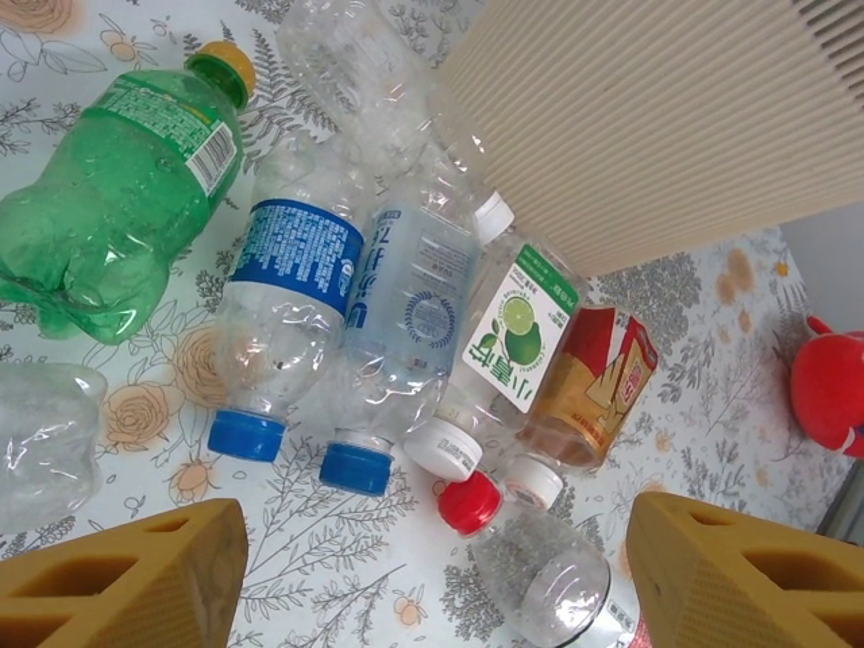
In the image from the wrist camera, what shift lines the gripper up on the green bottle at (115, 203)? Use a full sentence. To face the green bottle at (115, 203) head-on, the hand should translate 11.5 cm to the left and 3.0 cm up.
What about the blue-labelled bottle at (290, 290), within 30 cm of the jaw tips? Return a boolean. True
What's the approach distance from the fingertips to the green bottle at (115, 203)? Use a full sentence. The green bottle at (115, 203) lies ahead of the gripper tips, along the gripper axis, by 11.9 cm.
